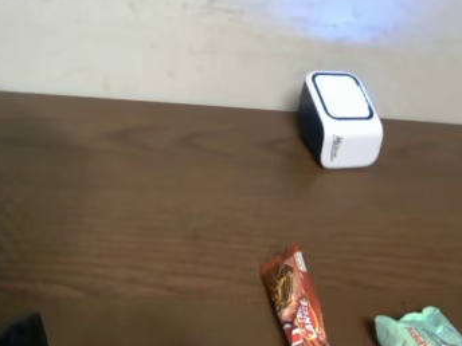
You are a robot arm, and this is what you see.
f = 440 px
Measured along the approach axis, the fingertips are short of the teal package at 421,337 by 18.1 cm.
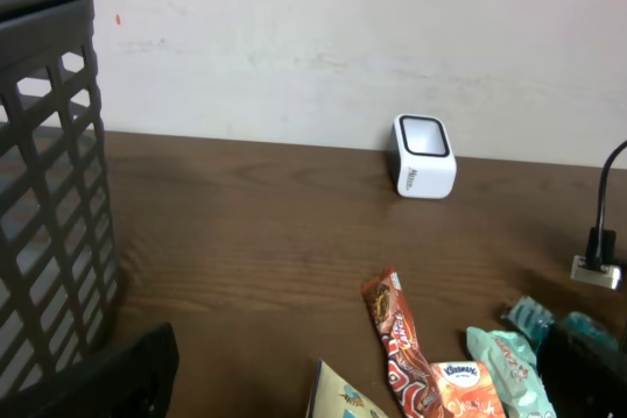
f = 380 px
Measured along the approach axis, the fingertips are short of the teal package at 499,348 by 17.8 cm.
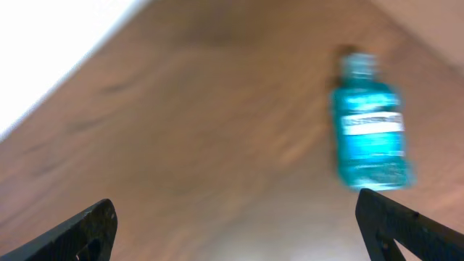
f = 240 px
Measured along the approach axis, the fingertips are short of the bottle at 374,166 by 17.6 cm.
